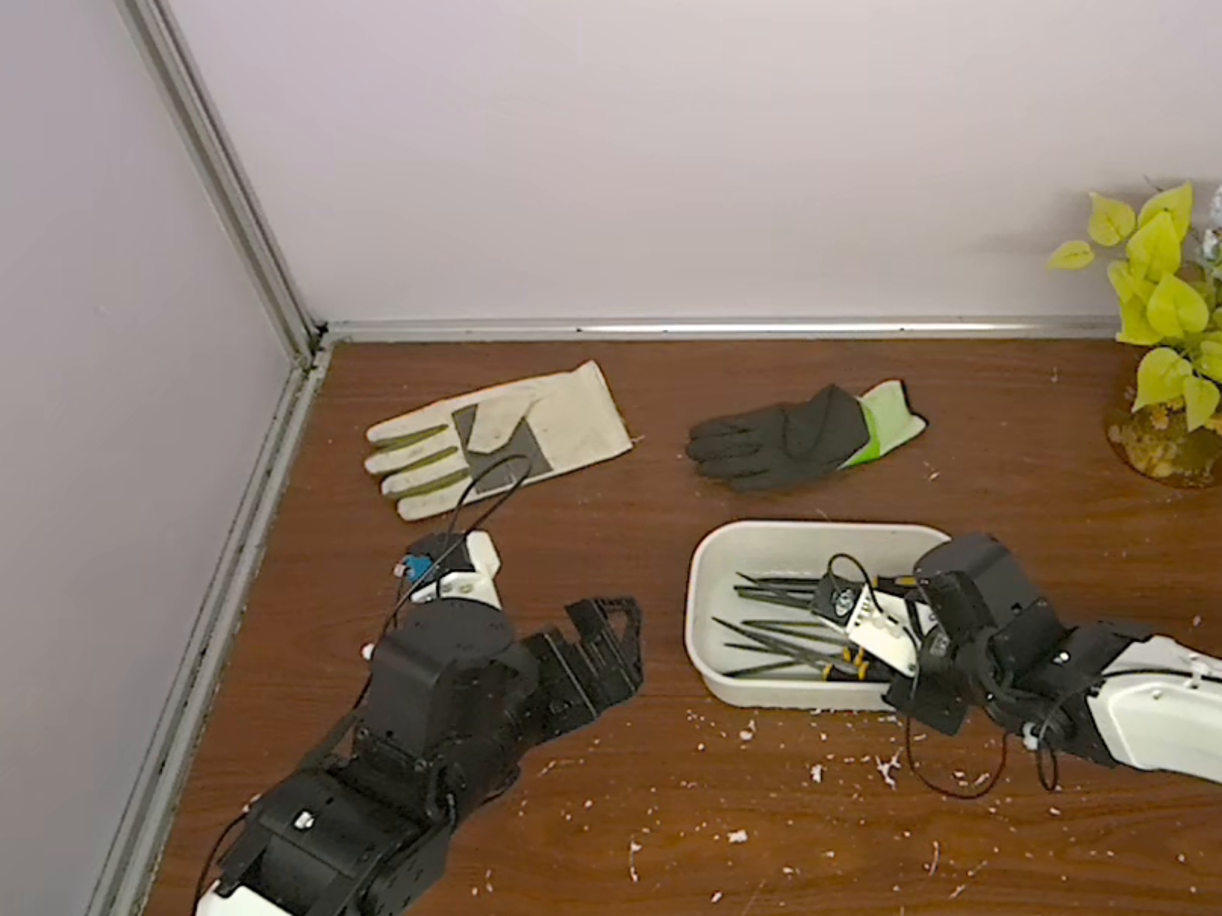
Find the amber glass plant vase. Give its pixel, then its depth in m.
(1156, 441), 1.097 m
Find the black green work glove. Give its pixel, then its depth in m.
(804, 439), 1.127 m
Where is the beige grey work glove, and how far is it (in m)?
(480, 442), 1.137 m
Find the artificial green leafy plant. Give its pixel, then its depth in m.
(1195, 333), 0.946 m
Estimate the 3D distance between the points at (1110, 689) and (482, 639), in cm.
34.9
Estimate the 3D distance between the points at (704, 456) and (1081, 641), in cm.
51.3
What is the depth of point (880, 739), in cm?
93.5
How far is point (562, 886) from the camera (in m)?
0.860
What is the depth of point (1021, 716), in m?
0.669
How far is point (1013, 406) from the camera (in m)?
1.170
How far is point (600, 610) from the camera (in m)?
0.687
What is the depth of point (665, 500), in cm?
110.0
